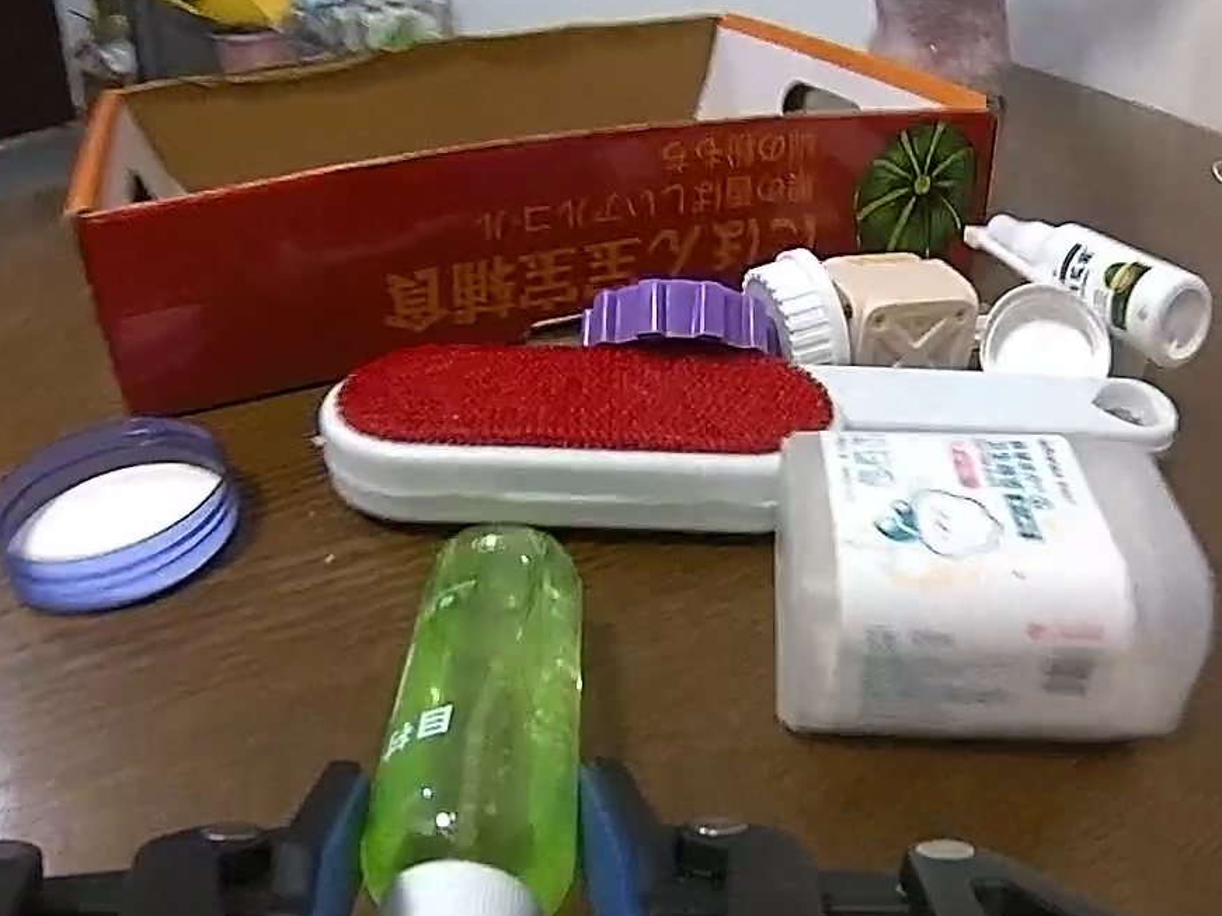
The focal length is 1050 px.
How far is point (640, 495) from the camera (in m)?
0.242
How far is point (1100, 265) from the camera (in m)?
0.269
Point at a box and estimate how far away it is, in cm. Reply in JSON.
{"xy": [274, 225], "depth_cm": 29.7}
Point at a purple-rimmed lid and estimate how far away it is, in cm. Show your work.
Location: (657, 307)
Edges: (588, 310), (773, 318)
Apparent size = √((773 − 588)² + (318 − 310)²) = 185 px
True size ≈ 5.0 cm
Distance = focal length × true size / apparent size = 1050 × 5.0 / 185 = 28.4 cm
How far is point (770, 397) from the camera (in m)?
0.252
